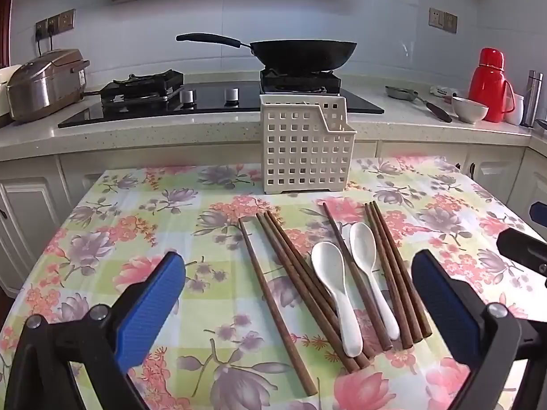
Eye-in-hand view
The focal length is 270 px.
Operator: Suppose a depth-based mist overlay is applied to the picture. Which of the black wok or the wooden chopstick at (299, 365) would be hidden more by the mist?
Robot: the black wok
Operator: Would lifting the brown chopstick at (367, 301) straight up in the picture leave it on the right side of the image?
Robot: yes
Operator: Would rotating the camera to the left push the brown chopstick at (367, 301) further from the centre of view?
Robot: yes
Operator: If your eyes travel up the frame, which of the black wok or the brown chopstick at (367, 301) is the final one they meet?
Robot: the black wok
